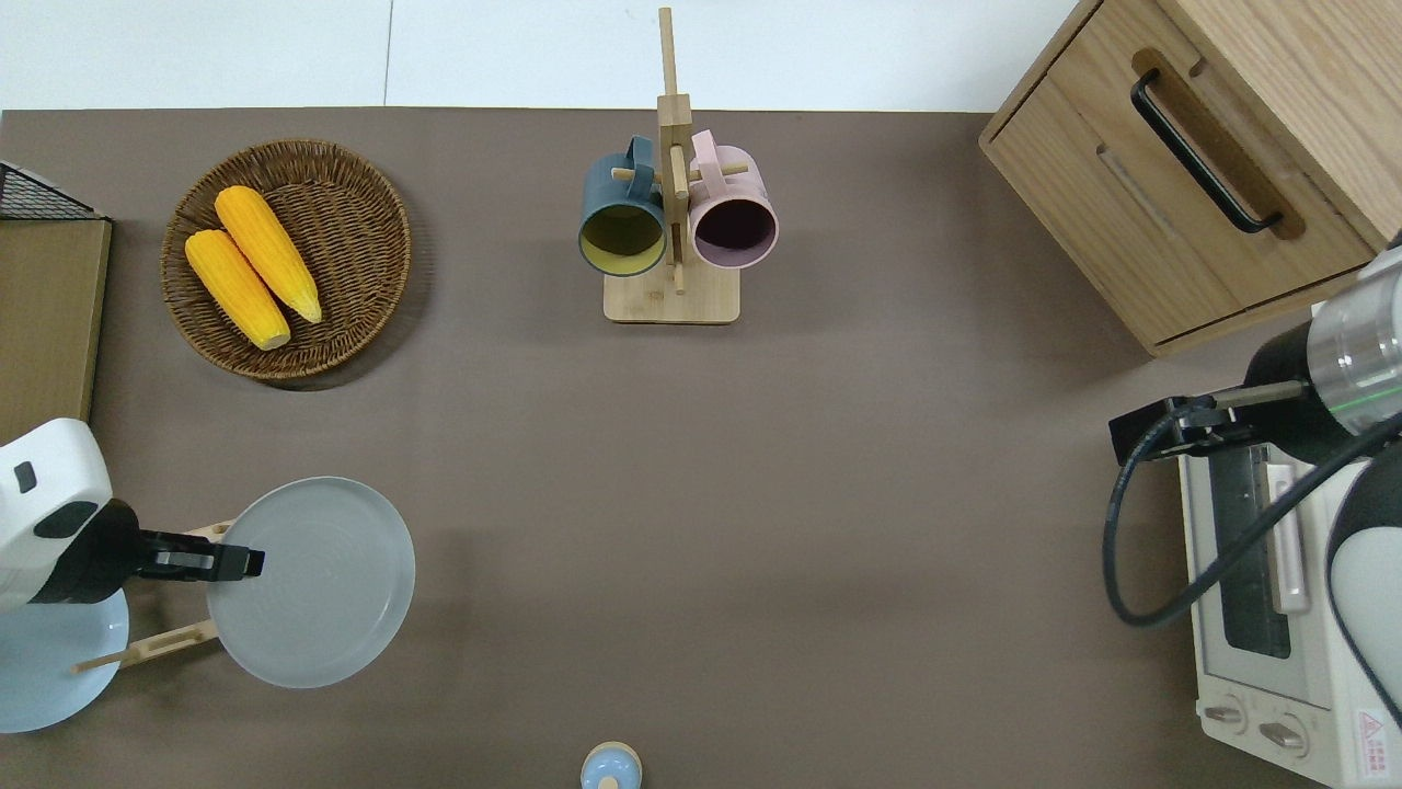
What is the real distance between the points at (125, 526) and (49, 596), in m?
0.056
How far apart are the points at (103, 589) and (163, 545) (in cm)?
4.2
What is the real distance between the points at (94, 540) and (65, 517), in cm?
5.1
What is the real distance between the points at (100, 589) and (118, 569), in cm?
1.6
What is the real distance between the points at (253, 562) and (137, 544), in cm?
11.5
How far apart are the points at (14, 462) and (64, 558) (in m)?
0.068
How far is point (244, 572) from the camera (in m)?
0.632
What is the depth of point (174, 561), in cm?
54.5
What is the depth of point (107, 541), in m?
0.507
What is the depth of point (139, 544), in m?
0.527
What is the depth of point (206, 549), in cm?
55.3
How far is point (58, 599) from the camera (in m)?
0.496
